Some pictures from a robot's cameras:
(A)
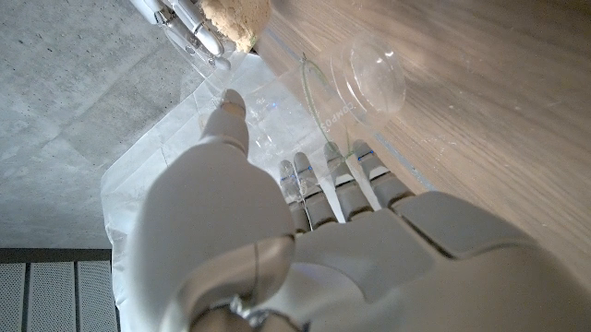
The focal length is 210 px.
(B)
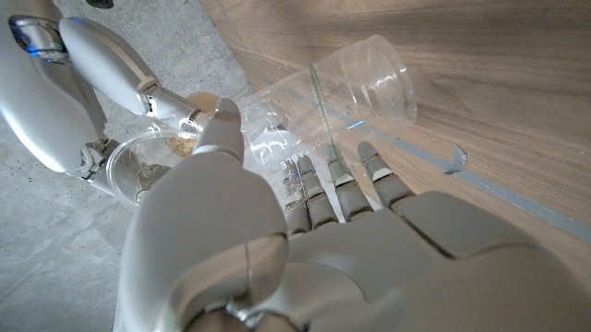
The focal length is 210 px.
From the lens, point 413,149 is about 10.6 inches away.
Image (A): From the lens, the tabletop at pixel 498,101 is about 5.2 inches away.
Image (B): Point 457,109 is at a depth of 7.2 inches.
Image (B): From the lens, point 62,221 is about 30.5 inches away.
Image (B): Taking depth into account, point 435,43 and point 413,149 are 5.4 inches apart.
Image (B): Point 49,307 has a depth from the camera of 35.3 inches.
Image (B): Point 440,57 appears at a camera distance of 6.5 inches.
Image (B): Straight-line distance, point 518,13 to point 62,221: 47.7 inches.
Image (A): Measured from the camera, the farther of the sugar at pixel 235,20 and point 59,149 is point 59,149.
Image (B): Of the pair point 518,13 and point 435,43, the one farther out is point 435,43.
